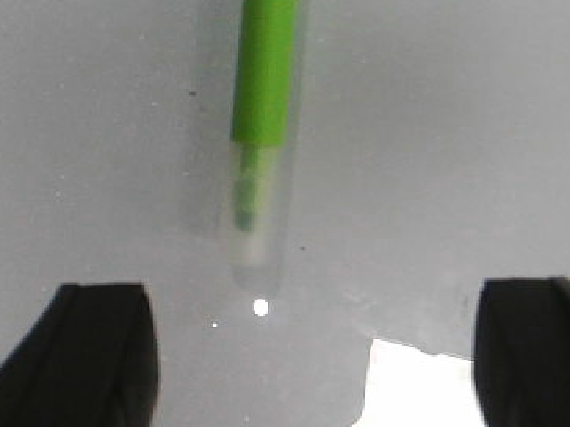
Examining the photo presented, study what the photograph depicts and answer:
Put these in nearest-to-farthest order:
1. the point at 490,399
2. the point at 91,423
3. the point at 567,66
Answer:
1. the point at 91,423
2. the point at 490,399
3. the point at 567,66

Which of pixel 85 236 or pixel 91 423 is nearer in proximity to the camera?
pixel 91 423

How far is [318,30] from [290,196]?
0.052 meters

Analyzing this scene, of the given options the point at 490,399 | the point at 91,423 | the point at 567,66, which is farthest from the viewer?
the point at 567,66

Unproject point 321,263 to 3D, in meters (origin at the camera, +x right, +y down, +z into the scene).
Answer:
(0.011, 0.015, 0.237)

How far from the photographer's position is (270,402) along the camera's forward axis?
0.240m

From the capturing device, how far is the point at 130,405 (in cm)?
10.0

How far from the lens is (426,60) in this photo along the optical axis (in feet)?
0.756

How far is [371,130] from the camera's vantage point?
9.17 inches

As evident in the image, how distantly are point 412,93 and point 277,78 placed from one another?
42 millimetres

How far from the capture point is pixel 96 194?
0.238 m

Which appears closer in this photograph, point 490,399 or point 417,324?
point 490,399

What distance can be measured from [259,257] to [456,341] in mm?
64

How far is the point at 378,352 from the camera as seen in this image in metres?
0.238

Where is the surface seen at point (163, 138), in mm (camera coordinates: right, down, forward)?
(-37, -23, 236)

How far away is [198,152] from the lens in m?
0.236

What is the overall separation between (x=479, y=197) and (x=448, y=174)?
12 mm

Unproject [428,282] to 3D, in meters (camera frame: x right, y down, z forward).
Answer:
(0.043, 0.021, 0.235)

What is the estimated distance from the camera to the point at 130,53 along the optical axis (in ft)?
0.768

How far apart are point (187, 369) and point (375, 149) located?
0.088 m

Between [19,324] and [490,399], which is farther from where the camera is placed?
[19,324]

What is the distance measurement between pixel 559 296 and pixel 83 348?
0.208 feet

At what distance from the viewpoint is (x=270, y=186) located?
23.5cm
